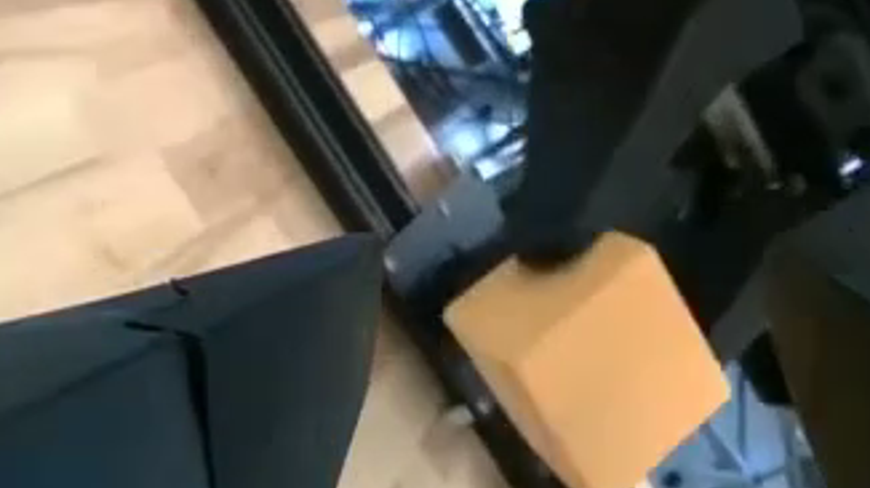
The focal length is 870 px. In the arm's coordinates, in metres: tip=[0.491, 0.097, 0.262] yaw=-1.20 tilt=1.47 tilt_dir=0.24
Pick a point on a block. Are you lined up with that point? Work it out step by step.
Block: at (577, 332)
Where the gripper would land if lowered straight down: below the image
Gap right in the image ≈ 0.021 m
Gap up in the image ≈ 0.015 m
Image right, in the arm's axes = (cos(yaw), sin(yaw)) = (cos(-1.20), sin(-1.20)) = (0.362, -0.932)
Image up, in the arm's axes = (-sin(yaw), cos(yaw)) = (0.932, 0.362)
Move = gap right * image right + gap up * image up = 0.021 * (0.362, -0.932) + 0.015 * (0.932, 0.362) = (0.022, -0.014) m
Goal = tip + move = (0.491, 0.097) + (0.022, -0.014) = (0.513, 0.083) m
Length of the move = sqrt(0.022^2 + (-0.014)^2) = 0.026 m
Lined up (within 0.02 m)? 0.026 >= 0.02, so no
